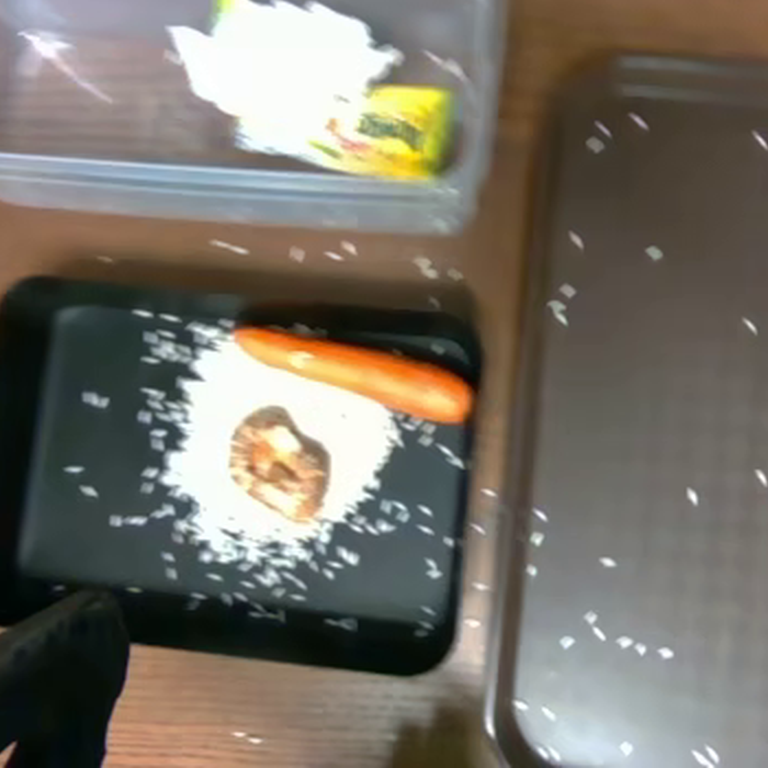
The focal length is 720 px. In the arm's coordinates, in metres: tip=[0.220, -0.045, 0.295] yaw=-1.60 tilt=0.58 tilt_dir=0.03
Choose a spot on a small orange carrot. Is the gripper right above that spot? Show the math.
Small orange carrot: at (415, 387)
Where the gripper would land: (488, 503)
Offset right in the image ≈ -0.038 m
Offset up in the image ≈ 0.062 m
Image right, in the arm's axes = (cos(yaw), sin(yaw)) = (cos(-1.60), sin(-1.60)) = (-0.029, -1.000)
Image up, in the arm's axes = (-sin(yaw), cos(yaw)) = (1.000, -0.029)
Move = offset right × image right + offset up × image up = -0.038 × (-0.029, -1.000) + 0.062 × (1.000, -0.029) = (0.063, 0.036) m
Target = tip + move = (0.220, -0.045) + (0.063, 0.036) = (0.283, -0.009) m
Distance to move = √(0.063² + 0.036²) = 0.073 m
Lined up (within 0.02 m)? 0.073 ≥ 0.02, so no
